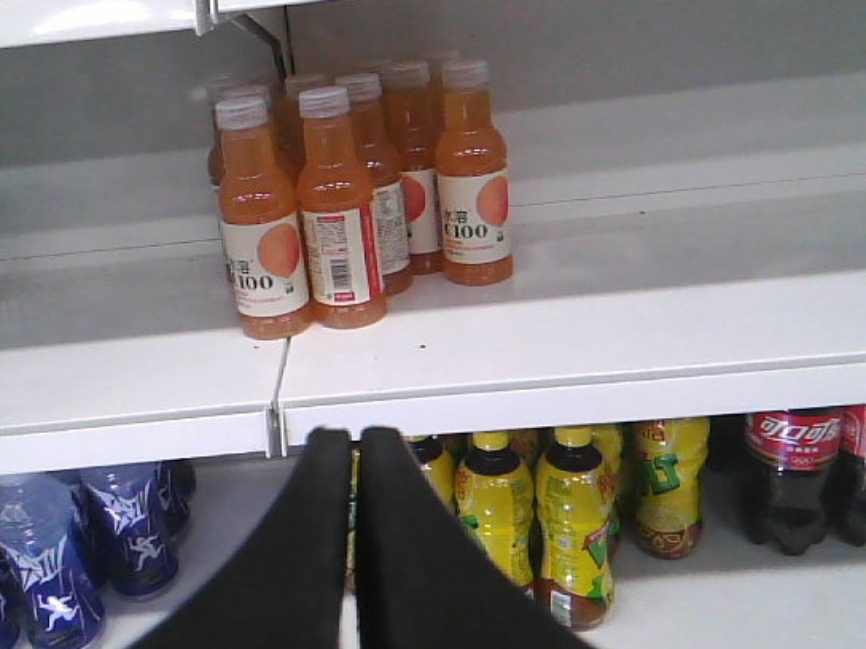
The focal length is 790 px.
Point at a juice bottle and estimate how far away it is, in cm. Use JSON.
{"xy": [472, 147], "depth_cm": 68.6}
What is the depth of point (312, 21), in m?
0.808
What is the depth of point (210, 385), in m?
0.611
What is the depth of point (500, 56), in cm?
80.9
